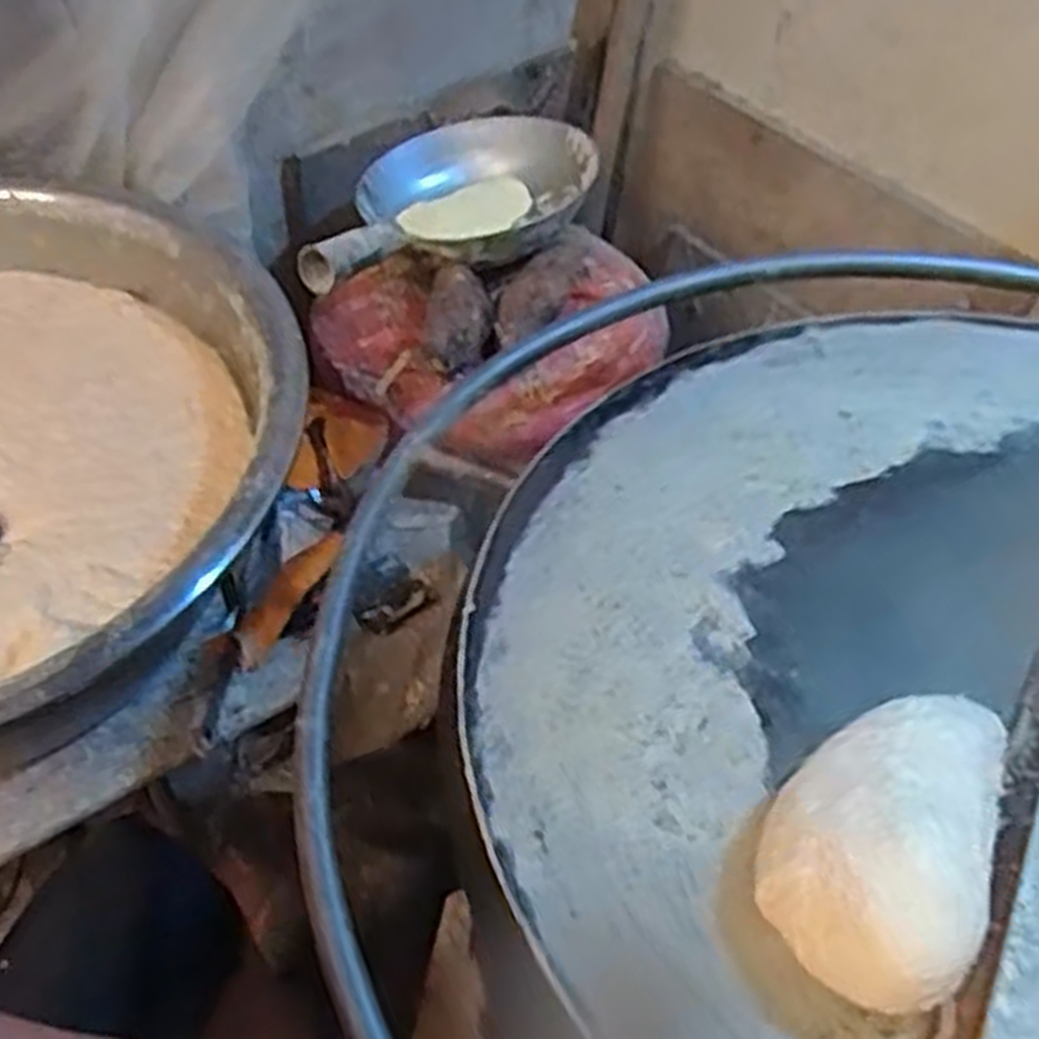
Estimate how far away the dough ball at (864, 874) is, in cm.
49.7
